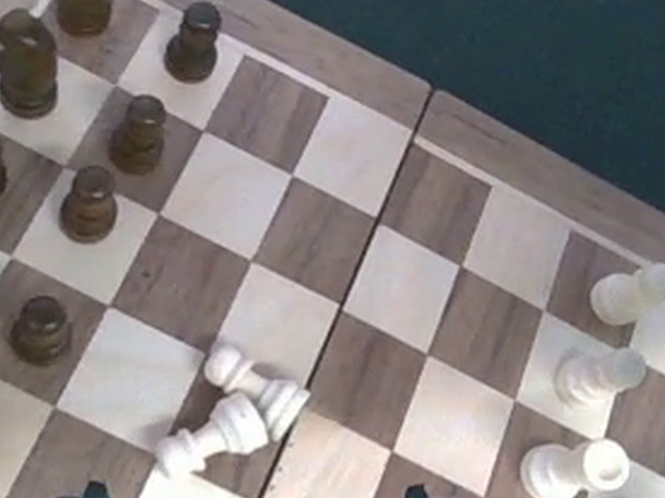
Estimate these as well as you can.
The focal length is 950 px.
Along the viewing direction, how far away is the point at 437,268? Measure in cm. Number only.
28.8
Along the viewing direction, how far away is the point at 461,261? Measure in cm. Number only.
29.2
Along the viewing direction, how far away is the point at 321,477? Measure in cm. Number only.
25.7
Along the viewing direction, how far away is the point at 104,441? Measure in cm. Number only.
24.2
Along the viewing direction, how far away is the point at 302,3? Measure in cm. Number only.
33.5
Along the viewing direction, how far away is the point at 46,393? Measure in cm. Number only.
24.1
